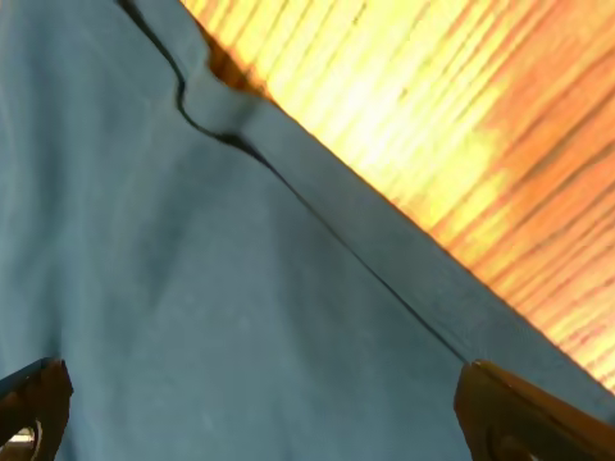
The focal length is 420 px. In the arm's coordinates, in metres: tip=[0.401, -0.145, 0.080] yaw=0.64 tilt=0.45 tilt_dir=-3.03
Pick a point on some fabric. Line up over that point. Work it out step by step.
Fabric: at (151, 242)
Spot straight below the gripper: (343, 274)
Error right in the picture ~ -0.098 m
Error up in the picture ~ 0.003 m
Picture right, in the arm's axes = (cos(yaw), sin(yaw)) = (cos(0.64), sin(0.64)) = (0.802, 0.597)
Picture up, in the arm's axes = (-sin(yaw), cos(yaw)) = (-0.597, 0.802)
Move = error right * picture right + error up * picture up = -0.098 * (0.802, 0.597) + 0.003 * (-0.597, 0.802) = (-0.080, -0.056) m
Target = tip + move = (0.401, -0.145) + (-0.080, -0.056) = (0.321, -0.201) m
Length of the move = sqrt((-0.080)**2 + (-0.056)**2) = 0.098 m
Lined up before the move (within 0.02 m)? 0.098 >= 0.02, so no
